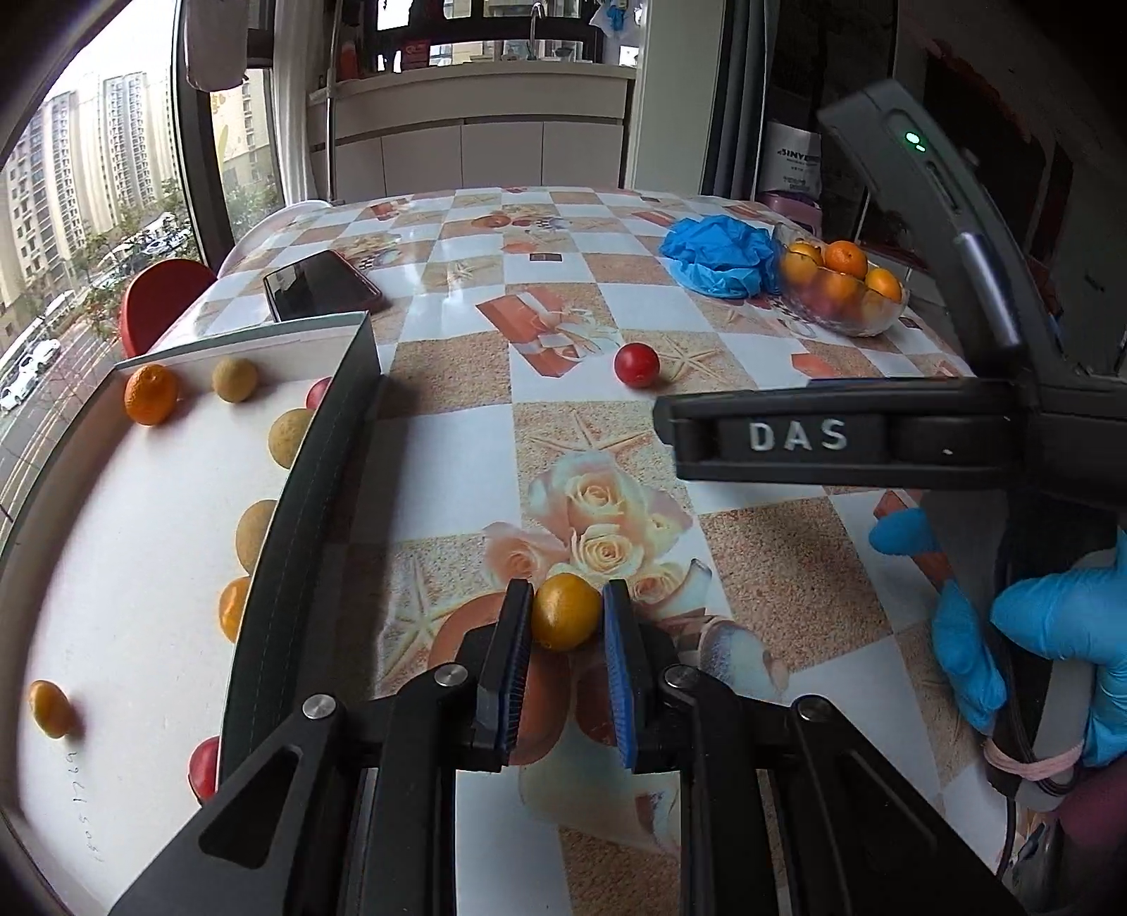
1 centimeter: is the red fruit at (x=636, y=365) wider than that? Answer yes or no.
Yes
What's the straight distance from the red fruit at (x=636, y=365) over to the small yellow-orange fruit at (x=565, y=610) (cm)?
12.3 centimeters
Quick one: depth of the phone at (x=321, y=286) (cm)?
26.3 centimeters
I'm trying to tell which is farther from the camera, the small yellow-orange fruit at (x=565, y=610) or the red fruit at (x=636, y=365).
The red fruit
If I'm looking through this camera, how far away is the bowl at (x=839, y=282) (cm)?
23.2 centimeters
